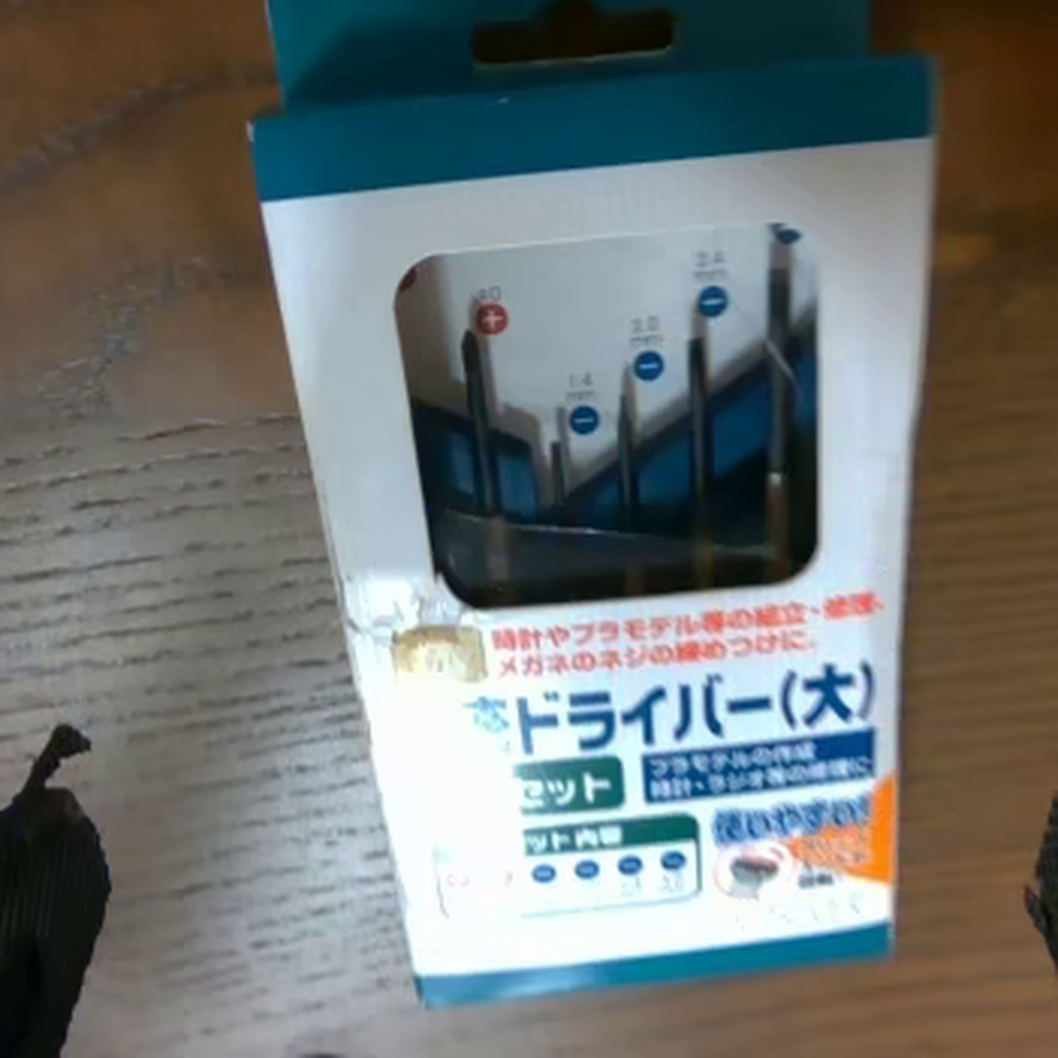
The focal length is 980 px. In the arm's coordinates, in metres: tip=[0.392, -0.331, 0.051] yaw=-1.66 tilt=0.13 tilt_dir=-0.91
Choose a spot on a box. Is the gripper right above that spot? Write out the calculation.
Box: at (592, 167)
Where the gripper would land: (534, 679)
Error right in the image ≈ 0.006 m
Error up in the image ≈ 0.065 m
Image right, in the arm's axes = (cos(yaw), sin(yaw)) = (cos(-1.66), sin(-1.66)) = (-0.089, -0.996)
Image up, in the arm's axes = (-sin(yaw), cos(yaw)) = (0.996, -0.089)
Move = error right * image right + error up * image up = 0.006 * (-0.089, -0.996) + 0.065 * (0.996, -0.089) = (0.064, -0.012) m
Goal = tip + move = (0.392, -0.331) + (0.064, -0.012) = (0.456, -0.343) m
Distance to move = sqrt(0.064^2 + (-0.012)^2) = 0.065 m
Lined up (within 0.02 m)? 0.065 >= 0.02, so no
